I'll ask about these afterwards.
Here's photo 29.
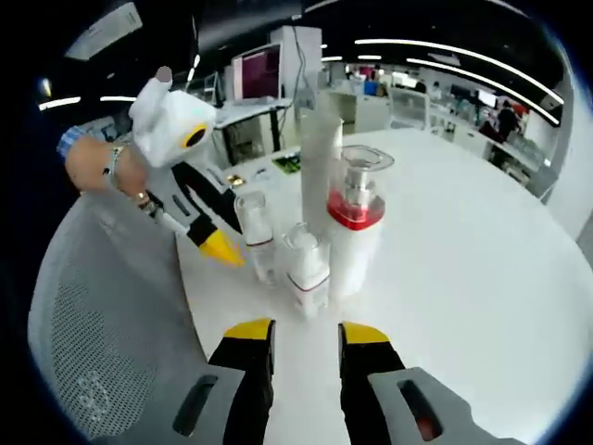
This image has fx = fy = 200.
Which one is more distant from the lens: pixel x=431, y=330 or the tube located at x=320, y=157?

pixel x=431, y=330

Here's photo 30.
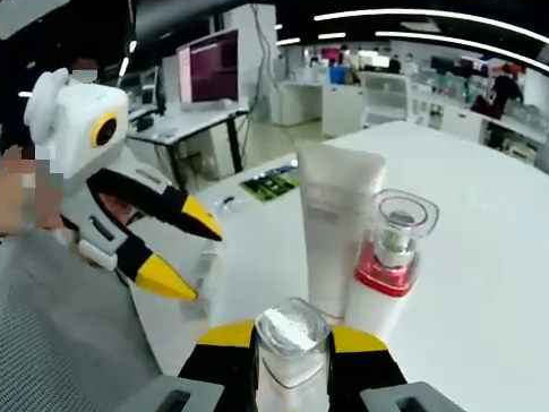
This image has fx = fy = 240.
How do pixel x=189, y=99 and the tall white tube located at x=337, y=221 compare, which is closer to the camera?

tall white tube located at x=337, y=221

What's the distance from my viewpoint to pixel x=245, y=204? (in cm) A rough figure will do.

45

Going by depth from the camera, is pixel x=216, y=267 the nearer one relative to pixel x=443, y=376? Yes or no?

no

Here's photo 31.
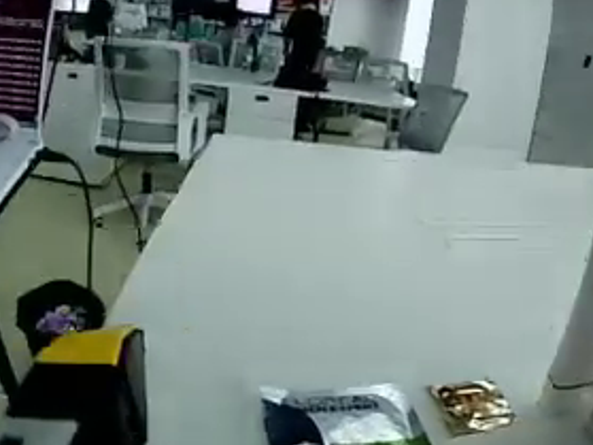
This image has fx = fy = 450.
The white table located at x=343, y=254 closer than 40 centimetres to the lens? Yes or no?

no

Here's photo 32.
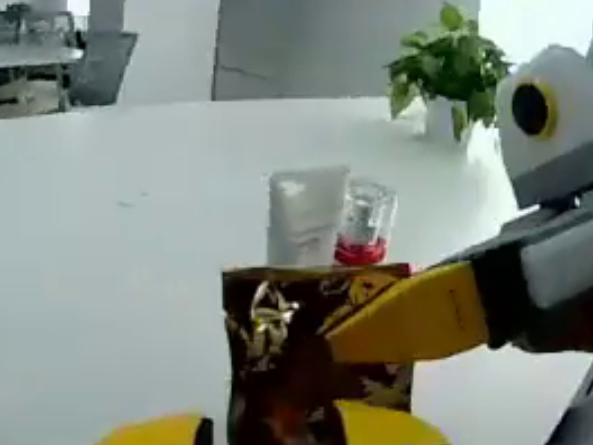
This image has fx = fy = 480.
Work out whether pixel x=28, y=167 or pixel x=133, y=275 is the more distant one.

pixel x=28, y=167

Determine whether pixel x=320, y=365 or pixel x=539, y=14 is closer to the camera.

pixel x=320, y=365

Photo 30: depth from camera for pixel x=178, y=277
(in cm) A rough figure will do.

16

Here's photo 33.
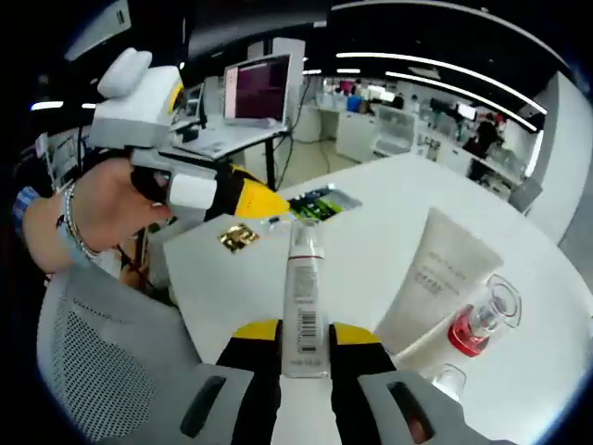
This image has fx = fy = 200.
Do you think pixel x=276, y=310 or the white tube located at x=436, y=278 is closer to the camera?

white tube located at x=436, y=278

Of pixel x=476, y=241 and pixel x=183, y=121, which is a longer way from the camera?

pixel x=183, y=121

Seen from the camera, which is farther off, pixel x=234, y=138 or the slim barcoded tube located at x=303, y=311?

pixel x=234, y=138

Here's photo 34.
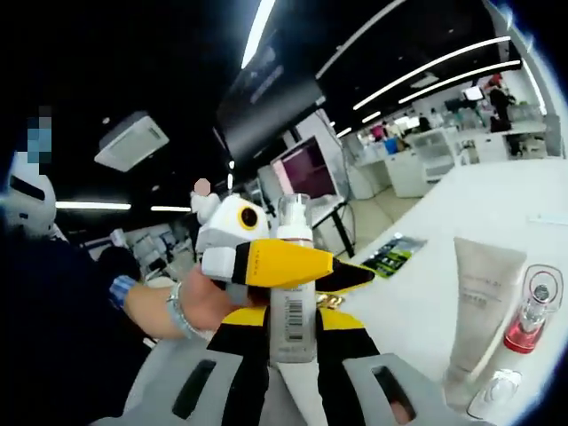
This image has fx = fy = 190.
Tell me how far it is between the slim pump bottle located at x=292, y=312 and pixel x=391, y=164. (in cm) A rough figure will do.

303

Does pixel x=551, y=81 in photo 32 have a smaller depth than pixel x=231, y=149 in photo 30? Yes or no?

yes

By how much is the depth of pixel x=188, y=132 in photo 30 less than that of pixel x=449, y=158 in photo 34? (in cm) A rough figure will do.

76

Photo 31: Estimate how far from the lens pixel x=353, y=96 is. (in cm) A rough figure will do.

269

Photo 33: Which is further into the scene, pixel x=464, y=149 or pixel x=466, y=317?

pixel x=464, y=149

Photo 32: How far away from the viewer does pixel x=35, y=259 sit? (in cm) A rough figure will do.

47

